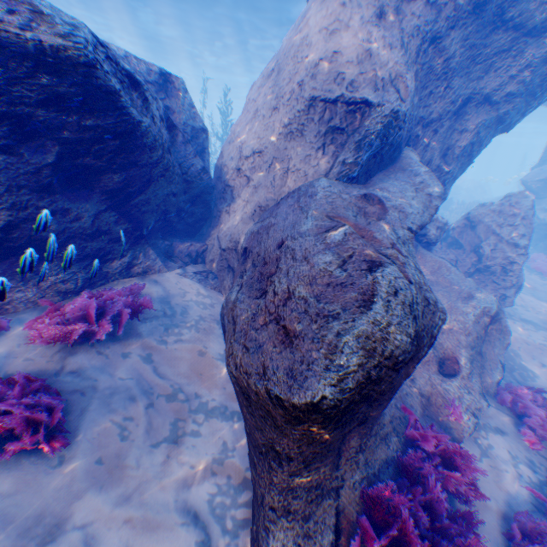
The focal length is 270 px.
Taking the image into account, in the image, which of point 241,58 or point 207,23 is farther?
point 241,58

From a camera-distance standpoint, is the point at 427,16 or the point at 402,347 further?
the point at 427,16

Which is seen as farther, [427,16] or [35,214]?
[427,16]

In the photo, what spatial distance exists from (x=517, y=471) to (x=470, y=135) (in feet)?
25.7

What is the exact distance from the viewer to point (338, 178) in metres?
5.39

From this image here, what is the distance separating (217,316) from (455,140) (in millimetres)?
7895

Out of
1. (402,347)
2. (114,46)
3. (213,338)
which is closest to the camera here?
(402,347)

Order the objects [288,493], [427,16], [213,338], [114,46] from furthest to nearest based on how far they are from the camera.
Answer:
[427,16], [114,46], [213,338], [288,493]

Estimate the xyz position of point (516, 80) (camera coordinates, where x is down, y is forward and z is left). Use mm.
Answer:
(-4817, 6836, -6078)

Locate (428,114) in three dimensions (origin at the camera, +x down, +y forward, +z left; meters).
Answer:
(-3.96, 6.84, -3.88)

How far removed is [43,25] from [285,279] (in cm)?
381

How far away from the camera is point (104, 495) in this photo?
110 inches

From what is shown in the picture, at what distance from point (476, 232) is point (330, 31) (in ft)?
26.2

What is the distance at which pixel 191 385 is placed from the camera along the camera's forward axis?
4.16 metres

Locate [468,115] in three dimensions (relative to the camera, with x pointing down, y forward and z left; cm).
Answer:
(-423, 733, -524)

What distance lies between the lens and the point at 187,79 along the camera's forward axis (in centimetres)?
3512

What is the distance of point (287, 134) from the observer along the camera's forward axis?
5656 millimetres

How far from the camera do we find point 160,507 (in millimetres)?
2908

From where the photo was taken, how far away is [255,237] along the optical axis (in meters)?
4.85

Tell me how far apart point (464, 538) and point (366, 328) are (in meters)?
3.01

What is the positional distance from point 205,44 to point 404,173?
86.4ft

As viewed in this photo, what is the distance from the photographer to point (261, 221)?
5.11 metres

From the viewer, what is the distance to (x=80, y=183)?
4.25m
